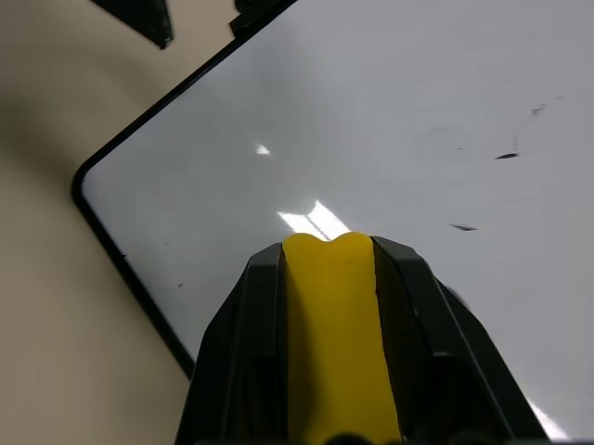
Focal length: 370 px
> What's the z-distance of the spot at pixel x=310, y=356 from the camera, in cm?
8.6 centimeters
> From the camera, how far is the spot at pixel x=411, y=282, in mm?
73 millimeters
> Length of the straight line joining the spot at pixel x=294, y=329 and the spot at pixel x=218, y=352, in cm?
2.9 centimeters
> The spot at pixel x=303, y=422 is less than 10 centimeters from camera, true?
Yes
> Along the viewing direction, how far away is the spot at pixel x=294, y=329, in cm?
8.8 centimeters
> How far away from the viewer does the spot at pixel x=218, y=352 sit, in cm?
6.3 centimeters
